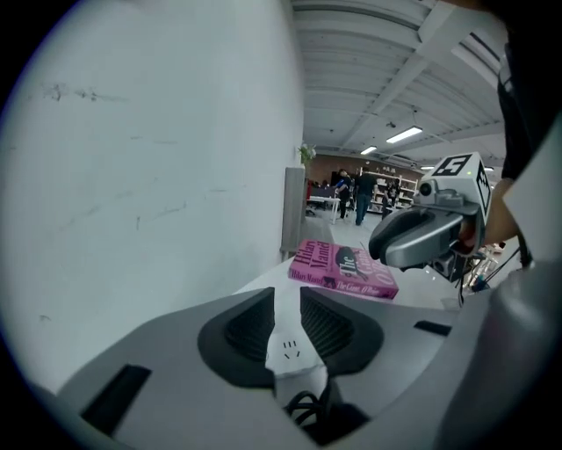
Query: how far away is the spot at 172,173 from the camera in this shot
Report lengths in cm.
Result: About 15.4 cm from the camera.
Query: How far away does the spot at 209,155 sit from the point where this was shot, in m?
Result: Maybe 0.220 m.
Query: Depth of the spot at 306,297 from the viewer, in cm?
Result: 9.6 cm or so.
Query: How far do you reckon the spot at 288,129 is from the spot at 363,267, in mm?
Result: It comes to 951 mm.
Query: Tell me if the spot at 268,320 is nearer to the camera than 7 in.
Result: Yes.
